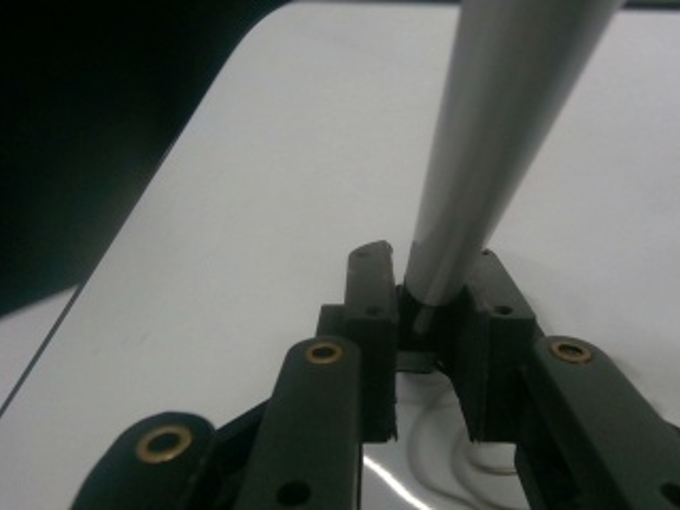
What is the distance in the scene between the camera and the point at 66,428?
0.613ft

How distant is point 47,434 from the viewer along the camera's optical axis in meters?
0.192

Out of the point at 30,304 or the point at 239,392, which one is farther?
the point at 30,304

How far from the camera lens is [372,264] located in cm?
9.7

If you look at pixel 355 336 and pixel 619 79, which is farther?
pixel 619 79

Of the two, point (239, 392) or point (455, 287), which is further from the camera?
point (239, 392)

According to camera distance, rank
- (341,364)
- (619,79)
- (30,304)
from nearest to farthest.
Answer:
1. (341,364)
2. (619,79)
3. (30,304)

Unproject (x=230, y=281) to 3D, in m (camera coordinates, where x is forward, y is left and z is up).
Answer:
(0.168, 0.038, -0.009)

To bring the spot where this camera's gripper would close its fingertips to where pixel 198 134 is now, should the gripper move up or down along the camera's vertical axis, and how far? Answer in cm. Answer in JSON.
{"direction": "up", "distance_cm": 6.1}

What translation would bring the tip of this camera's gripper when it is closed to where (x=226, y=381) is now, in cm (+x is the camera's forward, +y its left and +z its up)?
(4.1, 5.4, -3.4)

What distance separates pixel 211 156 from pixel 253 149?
2.6cm

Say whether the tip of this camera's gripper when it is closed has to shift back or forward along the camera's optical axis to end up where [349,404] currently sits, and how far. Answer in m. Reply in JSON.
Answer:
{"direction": "back", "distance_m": 0.051}

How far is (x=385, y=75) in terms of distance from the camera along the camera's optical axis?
6.40 inches

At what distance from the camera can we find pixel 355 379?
65mm

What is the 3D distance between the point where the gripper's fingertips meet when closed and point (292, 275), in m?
0.054

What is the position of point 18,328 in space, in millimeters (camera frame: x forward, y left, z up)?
(391, 257, -59)

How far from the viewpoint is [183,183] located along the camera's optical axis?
0.208 meters

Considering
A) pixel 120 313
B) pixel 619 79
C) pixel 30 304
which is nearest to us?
pixel 619 79

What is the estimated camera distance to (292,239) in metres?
0.159

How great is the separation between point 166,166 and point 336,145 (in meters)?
0.098

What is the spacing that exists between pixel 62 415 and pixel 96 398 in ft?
0.068

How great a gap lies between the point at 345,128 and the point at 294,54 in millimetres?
56

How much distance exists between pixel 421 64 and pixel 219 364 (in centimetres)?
12.2

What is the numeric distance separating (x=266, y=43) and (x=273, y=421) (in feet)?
0.640

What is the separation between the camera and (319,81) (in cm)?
18.0

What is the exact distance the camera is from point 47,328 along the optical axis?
38.7 centimetres

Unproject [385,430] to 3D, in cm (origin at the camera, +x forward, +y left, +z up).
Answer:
(7.9, -0.8, -3.0)
